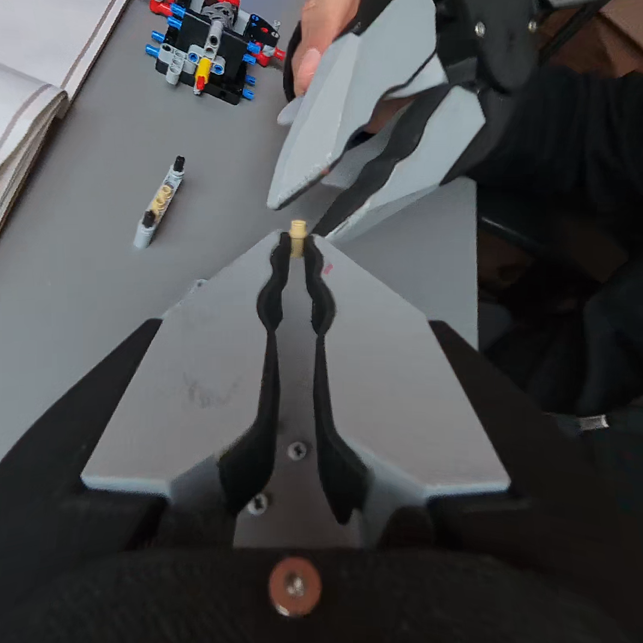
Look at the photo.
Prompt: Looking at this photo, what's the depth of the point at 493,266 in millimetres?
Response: ~1431 mm

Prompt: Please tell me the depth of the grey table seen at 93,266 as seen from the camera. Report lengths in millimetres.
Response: ~190 mm

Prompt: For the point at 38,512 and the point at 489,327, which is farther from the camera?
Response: the point at 489,327

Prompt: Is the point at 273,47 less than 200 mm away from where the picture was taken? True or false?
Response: false

